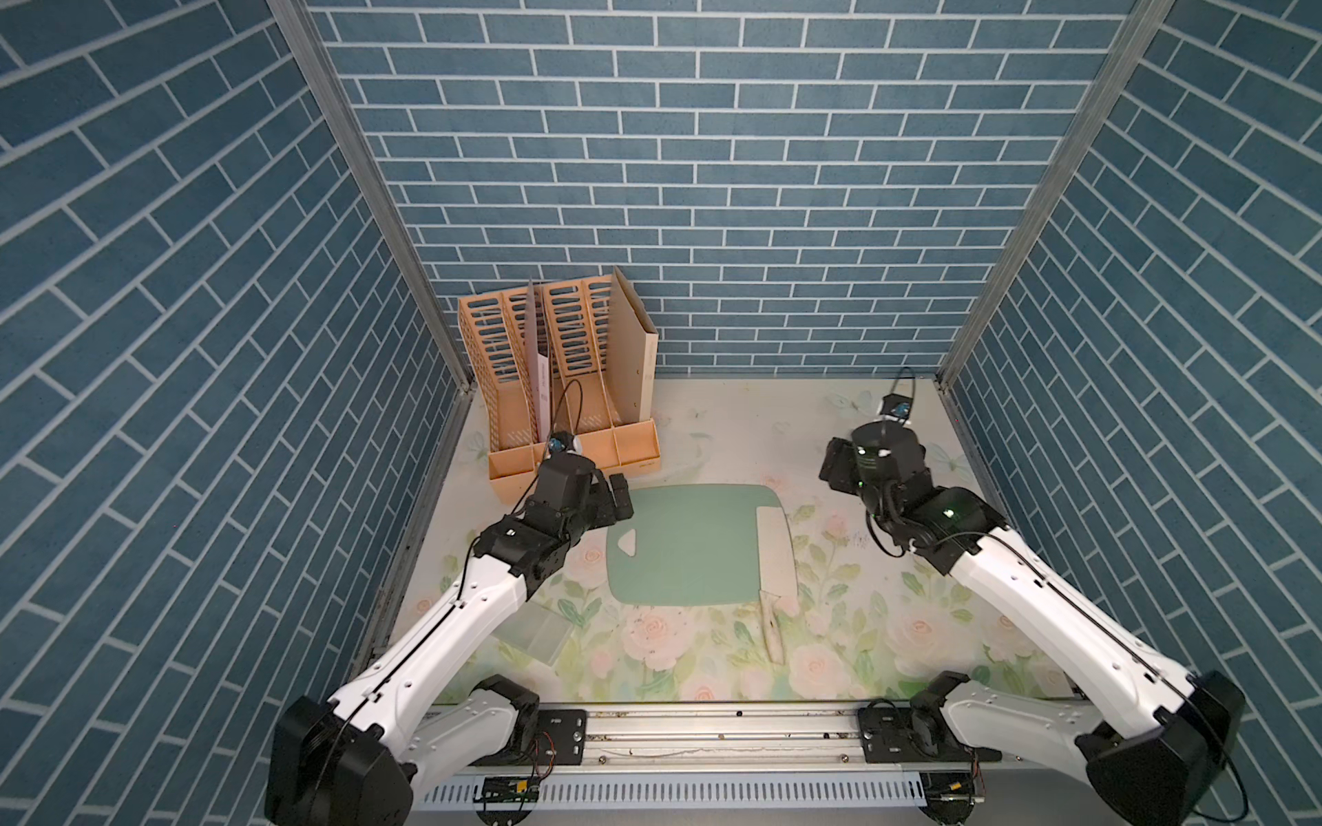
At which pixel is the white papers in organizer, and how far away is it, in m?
(539, 365), 0.861 m
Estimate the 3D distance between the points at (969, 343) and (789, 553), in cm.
68.1
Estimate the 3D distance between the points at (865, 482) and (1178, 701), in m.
0.30
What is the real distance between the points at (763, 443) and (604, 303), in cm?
47.5
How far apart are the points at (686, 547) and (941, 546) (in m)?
0.52
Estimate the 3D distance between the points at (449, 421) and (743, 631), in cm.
82.7
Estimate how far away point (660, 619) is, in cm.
86.7
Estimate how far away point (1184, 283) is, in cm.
67.6
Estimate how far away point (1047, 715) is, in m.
0.53
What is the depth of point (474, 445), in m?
1.10
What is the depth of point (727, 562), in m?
0.92
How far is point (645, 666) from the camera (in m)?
0.82
